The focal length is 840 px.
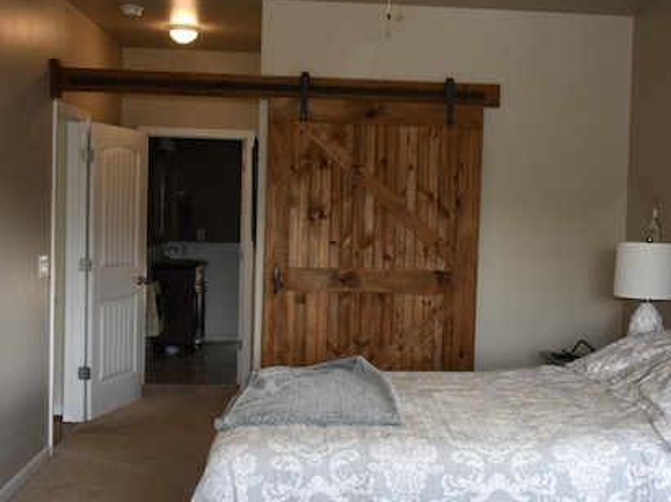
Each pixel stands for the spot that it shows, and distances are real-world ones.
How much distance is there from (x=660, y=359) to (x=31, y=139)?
336 cm

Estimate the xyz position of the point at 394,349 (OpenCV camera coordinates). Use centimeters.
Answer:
(35, 58, 497)

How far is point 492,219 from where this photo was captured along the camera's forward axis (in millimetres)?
5022

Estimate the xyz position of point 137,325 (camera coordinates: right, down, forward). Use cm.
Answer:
(-146, 55, 636)

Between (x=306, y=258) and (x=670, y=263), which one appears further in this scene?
(x=306, y=258)

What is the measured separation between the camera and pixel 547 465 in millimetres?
2693

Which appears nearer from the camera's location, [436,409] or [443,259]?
[436,409]

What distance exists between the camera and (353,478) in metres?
2.66

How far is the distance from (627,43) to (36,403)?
13.2 ft

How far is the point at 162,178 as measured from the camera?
8.88 meters

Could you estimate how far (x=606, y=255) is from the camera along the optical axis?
5.03m

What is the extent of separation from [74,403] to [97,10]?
102 inches

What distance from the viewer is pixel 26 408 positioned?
463cm

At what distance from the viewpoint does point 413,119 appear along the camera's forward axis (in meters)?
4.92

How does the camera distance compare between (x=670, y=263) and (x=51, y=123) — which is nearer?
(x=670, y=263)

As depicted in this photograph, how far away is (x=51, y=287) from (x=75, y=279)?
2.21 feet

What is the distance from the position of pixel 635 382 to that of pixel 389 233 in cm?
193

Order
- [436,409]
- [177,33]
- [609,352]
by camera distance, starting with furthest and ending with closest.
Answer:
[177,33]
[609,352]
[436,409]

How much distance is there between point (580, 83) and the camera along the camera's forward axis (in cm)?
499

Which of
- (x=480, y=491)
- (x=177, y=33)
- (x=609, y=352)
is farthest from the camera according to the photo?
(x=177, y=33)

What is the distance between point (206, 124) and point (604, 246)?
338cm

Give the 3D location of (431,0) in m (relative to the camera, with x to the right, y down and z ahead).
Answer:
(0.55, -1.44, 4.80)

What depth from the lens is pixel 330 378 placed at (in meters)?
3.50
